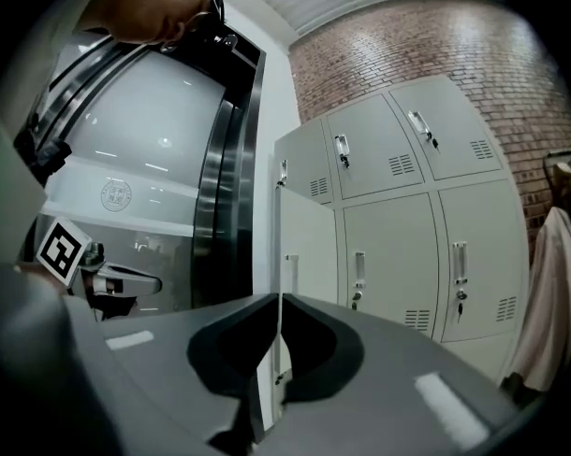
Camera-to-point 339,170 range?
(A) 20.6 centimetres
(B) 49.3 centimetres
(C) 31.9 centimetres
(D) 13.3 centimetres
(B)
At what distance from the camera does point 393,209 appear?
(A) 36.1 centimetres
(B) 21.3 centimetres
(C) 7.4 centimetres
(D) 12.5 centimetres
(A)
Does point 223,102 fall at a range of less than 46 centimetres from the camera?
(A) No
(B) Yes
(A)
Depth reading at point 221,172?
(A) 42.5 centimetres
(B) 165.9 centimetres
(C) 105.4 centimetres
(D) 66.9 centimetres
(D)
